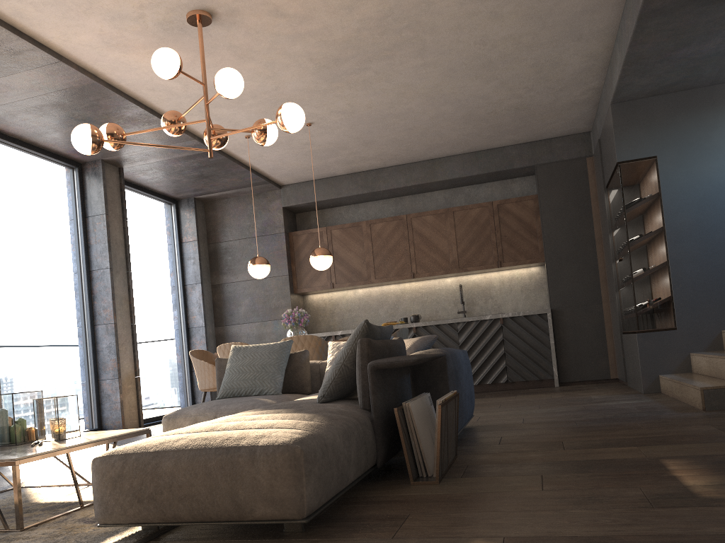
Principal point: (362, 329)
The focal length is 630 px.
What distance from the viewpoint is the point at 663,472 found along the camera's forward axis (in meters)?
2.60

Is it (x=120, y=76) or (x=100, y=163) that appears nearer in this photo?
(x=120, y=76)

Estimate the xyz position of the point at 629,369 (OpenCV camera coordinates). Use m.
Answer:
(2.78, 0.42, 6.52)

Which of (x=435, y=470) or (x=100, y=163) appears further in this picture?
(x=100, y=163)

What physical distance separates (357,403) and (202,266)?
612cm

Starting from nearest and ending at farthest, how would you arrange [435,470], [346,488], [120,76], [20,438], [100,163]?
[346,488]
[435,470]
[20,438]
[120,76]
[100,163]

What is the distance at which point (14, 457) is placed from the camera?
102 inches

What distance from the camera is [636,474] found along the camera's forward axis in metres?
2.63

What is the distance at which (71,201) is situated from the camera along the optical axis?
22.1 feet

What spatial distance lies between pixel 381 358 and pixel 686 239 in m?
4.02

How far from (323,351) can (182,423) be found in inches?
69.2

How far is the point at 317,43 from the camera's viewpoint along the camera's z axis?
16.0 feet

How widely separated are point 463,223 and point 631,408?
3.92 m

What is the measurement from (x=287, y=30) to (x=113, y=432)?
315cm

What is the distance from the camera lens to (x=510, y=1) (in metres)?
4.52

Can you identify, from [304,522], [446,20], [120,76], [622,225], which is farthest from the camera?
[622,225]

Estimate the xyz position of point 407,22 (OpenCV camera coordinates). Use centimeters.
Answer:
(34, -230, 468)

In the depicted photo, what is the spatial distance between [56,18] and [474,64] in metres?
3.31

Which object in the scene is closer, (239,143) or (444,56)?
(444,56)

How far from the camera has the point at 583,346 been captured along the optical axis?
756 centimetres

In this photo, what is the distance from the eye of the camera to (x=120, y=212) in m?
7.11

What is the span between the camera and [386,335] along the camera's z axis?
3499mm

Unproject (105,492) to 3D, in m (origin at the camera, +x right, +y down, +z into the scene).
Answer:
(-0.93, 0.60, 2.27)
